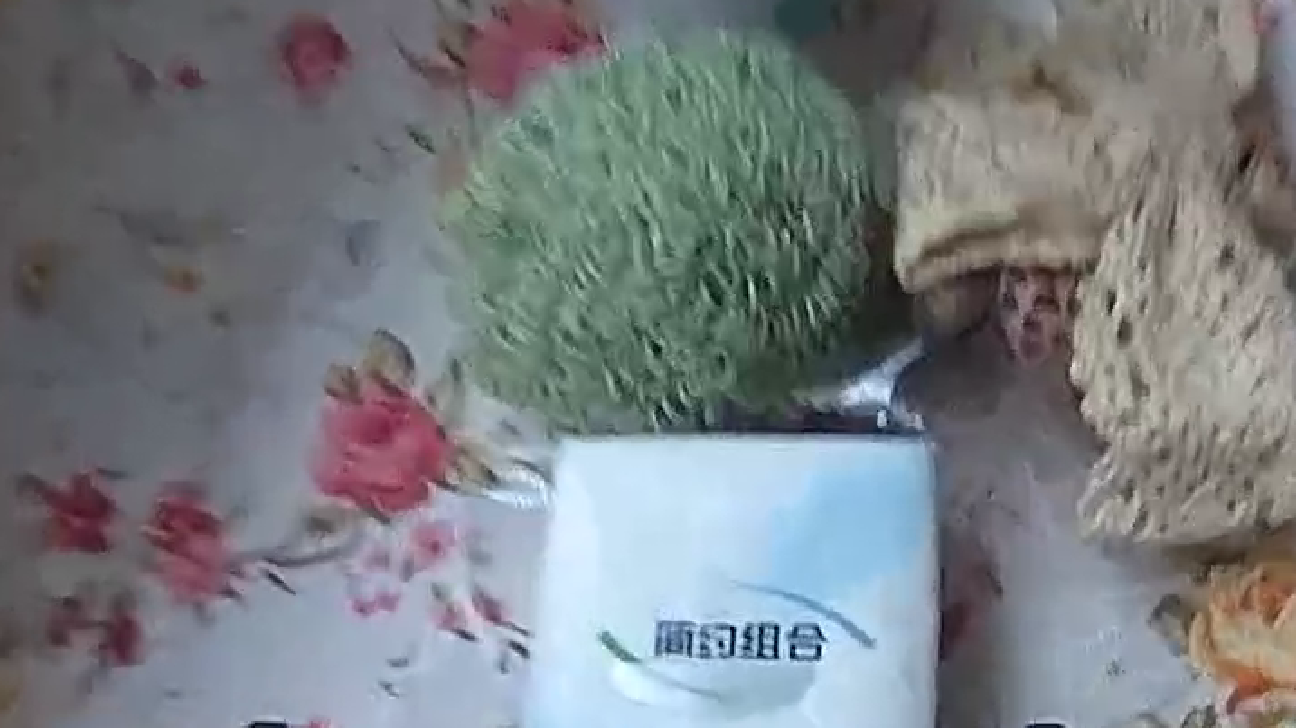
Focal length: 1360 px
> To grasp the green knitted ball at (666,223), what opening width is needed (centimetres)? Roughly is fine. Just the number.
5
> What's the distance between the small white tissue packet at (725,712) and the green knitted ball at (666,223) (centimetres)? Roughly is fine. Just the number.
6
